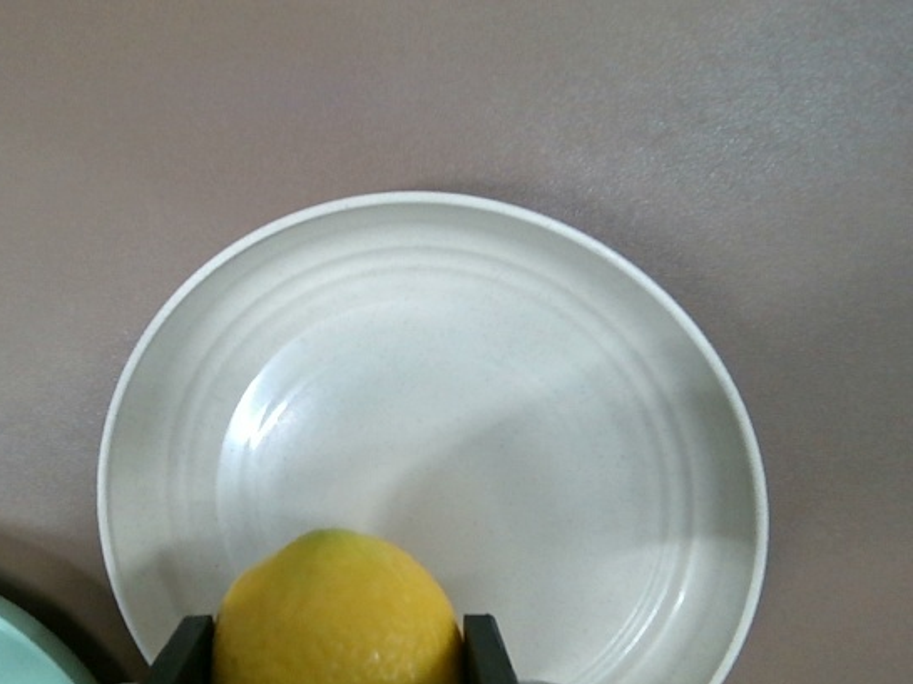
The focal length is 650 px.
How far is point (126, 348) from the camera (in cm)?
22.2
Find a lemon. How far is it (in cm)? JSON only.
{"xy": [336, 661], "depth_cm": 12.4}
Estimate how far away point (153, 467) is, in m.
0.208
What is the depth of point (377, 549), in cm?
14.8
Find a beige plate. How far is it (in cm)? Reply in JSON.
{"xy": [512, 418], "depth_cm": 19.5}
